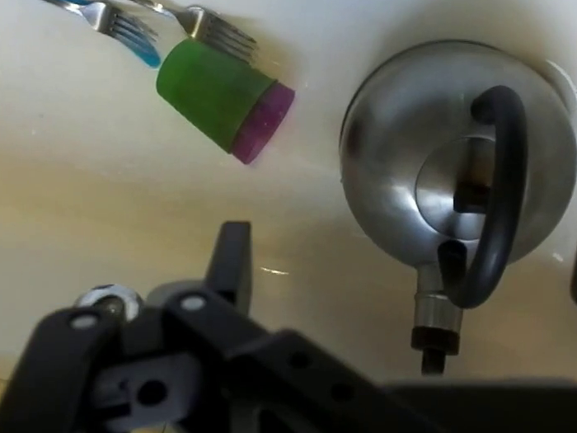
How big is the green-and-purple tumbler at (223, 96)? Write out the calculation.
Actual span ≈ 11.6 cm
Endpoints: (166, 58), (275, 131)
Span in the image = √((275 - 166)² + (131 - 58)²) = 131 px
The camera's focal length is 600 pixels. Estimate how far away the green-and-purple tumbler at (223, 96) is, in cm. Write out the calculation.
Distance from the camera = focal length · actual span / span in the image = 600 · 11.6 / 131 = 53.1 cm
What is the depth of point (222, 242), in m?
0.142
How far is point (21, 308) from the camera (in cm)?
53.0
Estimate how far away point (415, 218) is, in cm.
44.7
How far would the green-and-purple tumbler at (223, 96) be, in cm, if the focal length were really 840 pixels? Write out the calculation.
Distance from the camera = focal length · actual span / span in the image = 840 · 11.6 / 131 = 74.4 cm
